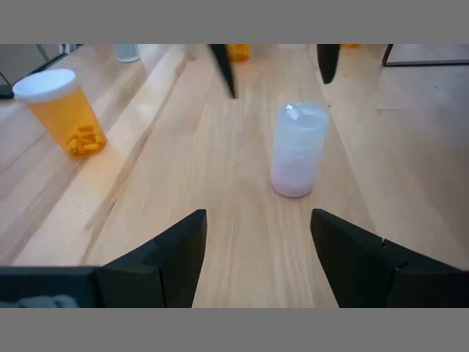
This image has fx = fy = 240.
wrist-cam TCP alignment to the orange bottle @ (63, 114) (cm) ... 15 left, 4 up
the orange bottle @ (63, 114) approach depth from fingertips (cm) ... 10
